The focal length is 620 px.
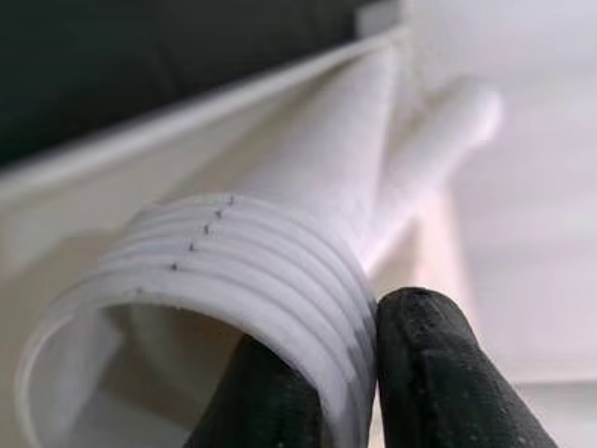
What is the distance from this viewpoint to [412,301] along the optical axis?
0.088 m

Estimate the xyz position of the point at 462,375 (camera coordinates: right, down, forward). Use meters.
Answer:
(0.019, 0.017, 0.070)

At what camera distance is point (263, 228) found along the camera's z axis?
85 millimetres

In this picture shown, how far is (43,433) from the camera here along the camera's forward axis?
8.4cm

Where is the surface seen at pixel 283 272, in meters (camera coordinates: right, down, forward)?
(-0.002, 0.006, 0.079)

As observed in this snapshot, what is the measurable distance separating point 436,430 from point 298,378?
1.7 centimetres

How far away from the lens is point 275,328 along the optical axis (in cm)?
7.2

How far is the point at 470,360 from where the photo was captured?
2.89 inches

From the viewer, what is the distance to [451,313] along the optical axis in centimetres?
8.6

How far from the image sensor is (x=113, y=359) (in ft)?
0.322

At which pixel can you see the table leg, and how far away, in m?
(262,277), 0.076 m

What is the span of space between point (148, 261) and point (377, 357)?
33 millimetres

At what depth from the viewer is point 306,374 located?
2.79 inches

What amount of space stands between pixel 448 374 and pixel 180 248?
37 mm

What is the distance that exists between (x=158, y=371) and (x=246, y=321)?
39 millimetres
